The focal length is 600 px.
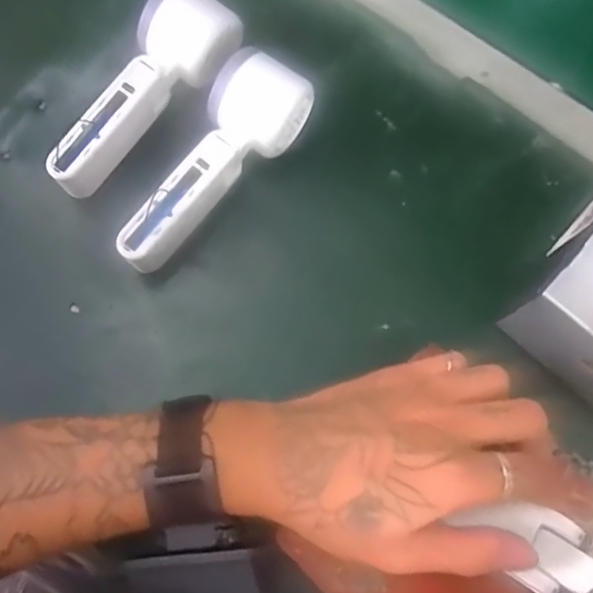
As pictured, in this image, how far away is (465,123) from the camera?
43.5 cm

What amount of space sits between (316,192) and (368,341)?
0.360 ft

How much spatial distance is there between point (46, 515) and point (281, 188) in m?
0.25

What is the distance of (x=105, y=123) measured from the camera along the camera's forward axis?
1.269 feet

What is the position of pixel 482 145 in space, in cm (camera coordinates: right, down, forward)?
(13.3, -10.9, 43.2)

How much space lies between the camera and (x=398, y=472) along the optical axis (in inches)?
11.03

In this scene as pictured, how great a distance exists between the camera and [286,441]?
0.30m

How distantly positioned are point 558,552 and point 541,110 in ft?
0.98

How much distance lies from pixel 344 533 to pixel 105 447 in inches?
4.79

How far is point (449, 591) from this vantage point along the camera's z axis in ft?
1.05

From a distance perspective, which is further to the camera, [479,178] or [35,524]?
[479,178]

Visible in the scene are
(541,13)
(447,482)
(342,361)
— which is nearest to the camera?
(447,482)

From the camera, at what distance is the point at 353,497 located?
0.919 ft

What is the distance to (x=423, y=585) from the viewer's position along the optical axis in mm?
321

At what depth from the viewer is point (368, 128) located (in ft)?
1.43

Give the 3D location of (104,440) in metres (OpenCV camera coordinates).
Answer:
(-0.095, 0.071, 0.297)

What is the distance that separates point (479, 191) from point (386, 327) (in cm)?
12.1

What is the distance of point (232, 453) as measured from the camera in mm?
292

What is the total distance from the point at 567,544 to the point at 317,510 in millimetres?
130

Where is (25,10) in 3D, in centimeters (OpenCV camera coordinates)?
(-31.3, -33.1, 67.9)

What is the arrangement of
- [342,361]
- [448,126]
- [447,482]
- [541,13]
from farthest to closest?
[541,13]
[448,126]
[342,361]
[447,482]

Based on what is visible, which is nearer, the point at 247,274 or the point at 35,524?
the point at 35,524
